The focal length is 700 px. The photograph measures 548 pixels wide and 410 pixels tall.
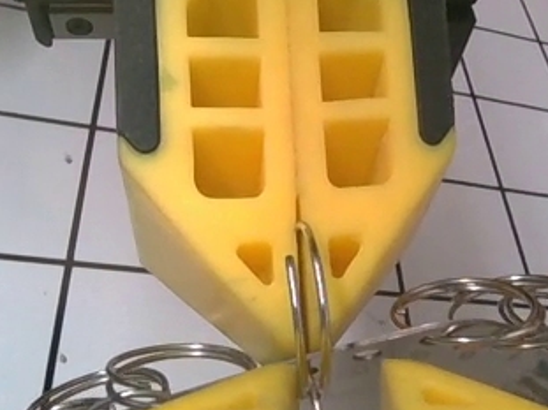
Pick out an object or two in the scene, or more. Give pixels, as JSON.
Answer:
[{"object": "spare rings", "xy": [540, 322]}]

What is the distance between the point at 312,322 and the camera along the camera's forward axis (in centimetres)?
9.8

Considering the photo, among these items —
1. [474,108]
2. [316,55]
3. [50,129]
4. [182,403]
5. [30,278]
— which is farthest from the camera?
[474,108]

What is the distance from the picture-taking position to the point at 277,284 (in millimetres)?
98

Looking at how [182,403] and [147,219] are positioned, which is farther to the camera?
[147,219]

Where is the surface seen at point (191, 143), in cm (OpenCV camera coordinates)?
(-1.2, -0.9, 9.9)

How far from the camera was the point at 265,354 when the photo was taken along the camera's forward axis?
0.344 feet

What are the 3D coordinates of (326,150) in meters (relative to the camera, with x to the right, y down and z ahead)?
(0.008, -0.008, 0.105)

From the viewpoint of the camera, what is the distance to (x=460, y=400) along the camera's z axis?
0.08 meters

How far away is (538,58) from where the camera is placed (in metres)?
0.64

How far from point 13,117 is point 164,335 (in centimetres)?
16.9

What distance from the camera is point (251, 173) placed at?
10.6cm

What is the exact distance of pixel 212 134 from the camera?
0.330 ft

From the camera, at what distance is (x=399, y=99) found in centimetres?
10.3

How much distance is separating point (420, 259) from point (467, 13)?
12.52 inches

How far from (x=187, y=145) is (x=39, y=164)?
0.35 meters

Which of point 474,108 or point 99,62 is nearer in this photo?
point 99,62

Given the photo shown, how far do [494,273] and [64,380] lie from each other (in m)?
0.28
